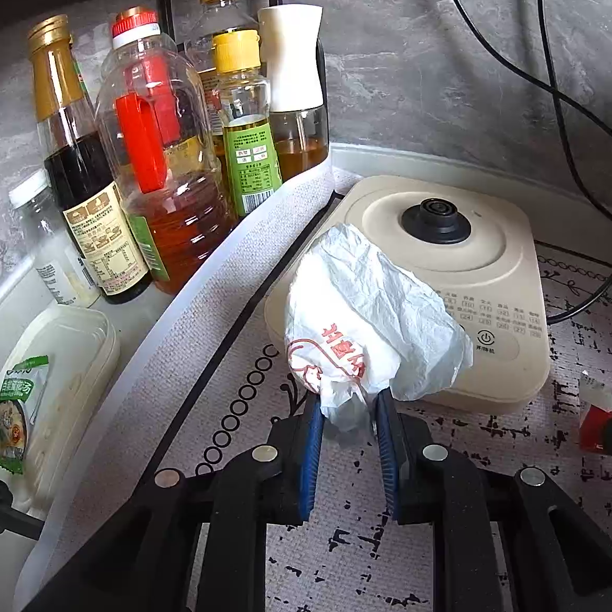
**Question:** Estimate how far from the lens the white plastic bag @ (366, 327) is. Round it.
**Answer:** It's about 11 cm away.

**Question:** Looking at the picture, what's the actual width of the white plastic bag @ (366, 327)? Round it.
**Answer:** It measures about 5 cm.

